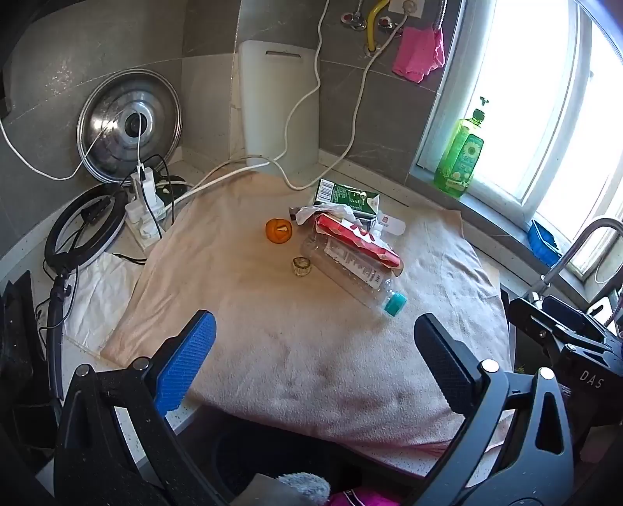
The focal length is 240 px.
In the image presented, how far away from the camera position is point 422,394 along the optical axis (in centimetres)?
24.3

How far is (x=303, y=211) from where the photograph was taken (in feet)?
1.142

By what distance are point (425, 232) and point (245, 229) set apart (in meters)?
0.386

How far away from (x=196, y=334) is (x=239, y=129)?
1.604ft

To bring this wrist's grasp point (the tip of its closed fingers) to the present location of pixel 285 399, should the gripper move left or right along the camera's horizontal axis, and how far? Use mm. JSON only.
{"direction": "left", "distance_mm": 31}

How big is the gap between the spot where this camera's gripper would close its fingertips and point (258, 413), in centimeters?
18.9

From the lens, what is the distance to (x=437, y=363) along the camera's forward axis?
0.257 ft

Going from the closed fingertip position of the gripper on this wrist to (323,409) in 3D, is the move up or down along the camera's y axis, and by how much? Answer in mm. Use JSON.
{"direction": "down", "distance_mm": 155}

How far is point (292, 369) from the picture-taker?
266 mm

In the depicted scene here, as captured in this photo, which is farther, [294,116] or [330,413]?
[294,116]

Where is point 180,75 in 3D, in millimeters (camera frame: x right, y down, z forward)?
(-359, -465, 452)

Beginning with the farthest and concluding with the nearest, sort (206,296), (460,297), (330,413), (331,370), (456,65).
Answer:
(456,65)
(460,297)
(206,296)
(331,370)
(330,413)

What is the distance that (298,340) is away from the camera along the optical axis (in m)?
0.297

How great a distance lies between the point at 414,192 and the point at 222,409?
0.644 m

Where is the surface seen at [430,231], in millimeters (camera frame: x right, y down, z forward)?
(276, -38, 514)

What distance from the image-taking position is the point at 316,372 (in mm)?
268

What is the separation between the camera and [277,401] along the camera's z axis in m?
0.234

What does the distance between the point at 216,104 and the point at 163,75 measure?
0.206 metres

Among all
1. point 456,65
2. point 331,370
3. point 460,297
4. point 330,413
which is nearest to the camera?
point 330,413

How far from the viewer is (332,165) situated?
692mm

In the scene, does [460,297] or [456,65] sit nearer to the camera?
[460,297]

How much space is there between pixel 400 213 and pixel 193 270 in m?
0.470

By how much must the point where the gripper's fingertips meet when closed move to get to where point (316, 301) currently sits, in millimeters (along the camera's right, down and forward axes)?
(6, 46, 216)

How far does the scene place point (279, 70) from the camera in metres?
0.442

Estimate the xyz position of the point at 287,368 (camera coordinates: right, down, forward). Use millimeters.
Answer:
(-31, 149, 266)

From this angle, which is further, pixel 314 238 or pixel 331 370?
pixel 314 238

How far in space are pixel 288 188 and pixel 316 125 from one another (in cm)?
25.4
